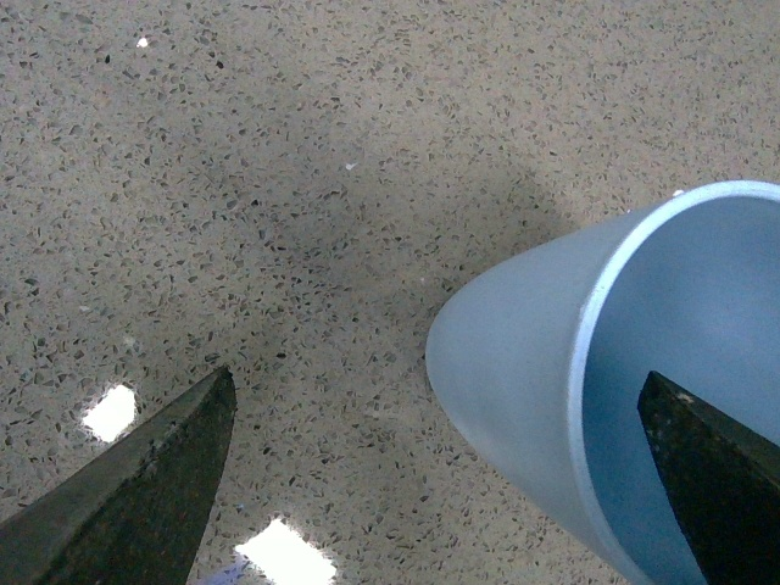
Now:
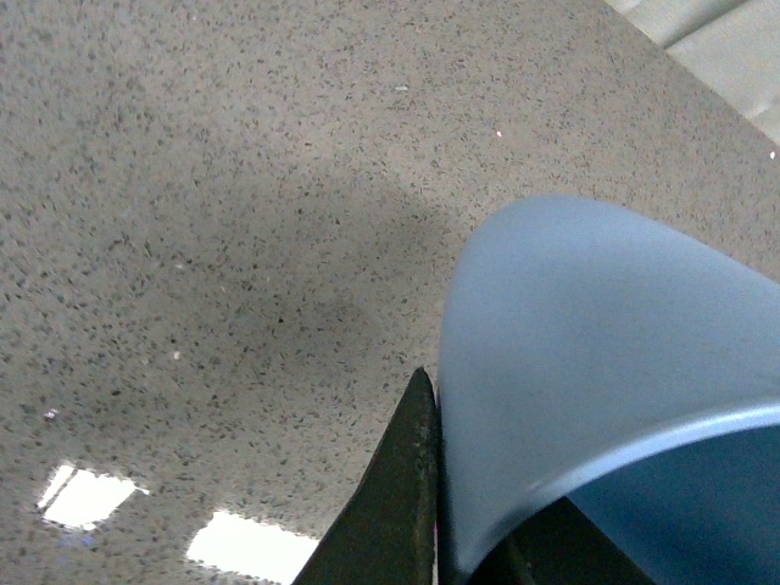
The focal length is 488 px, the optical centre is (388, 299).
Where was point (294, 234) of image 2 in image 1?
[515, 246]
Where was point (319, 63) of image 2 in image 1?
[591, 72]
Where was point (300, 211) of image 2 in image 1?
[528, 223]
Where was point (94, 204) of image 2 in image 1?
[330, 144]
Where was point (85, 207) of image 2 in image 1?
[321, 145]
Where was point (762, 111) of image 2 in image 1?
out of view
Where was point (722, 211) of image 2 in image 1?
out of view
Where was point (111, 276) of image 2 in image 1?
[322, 226]
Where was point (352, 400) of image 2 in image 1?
hidden
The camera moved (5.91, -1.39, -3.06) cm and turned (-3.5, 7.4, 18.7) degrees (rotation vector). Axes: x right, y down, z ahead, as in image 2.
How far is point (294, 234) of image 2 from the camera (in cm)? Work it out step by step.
Match in image 1: (515, 246)
Lens distortion: small
With the camera's turn undone = (515, 246) rotated by (3.5, -7.4, -18.7) degrees = (424, 190)
Disparity in x = 424 − 294 = 130 px
Pixels from centre = 424 − 388 = 36 px
Depth = (focal length × move right − pixels from centre × move ahead) / disparity = (488 × 5.91 − 36 × (-3.06)) / 130 = (2884.08 − (-110.16)) / 130 = 2994.24 / 130 = 23.0 cm
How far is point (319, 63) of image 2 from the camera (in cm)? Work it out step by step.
Match in image 1: (591, 72)
Lens distortion: small
With the camera's turn undone = (591, 72) rotated by (3.5, -7.4, -18.7) degrees = (440, 0)
Disparity in x = 440 − 319 = 121 px
Pixels from centre = 440 − 388 = 52 px
Depth = (focal length × move right − pixels from centre × move ahead) / disparity = (488 × 5.91 − 52 × (-3.06)) / 121 = (2884.08 − (-159.12)) / 121 = 3043.2 / 121 = 25.2 cm
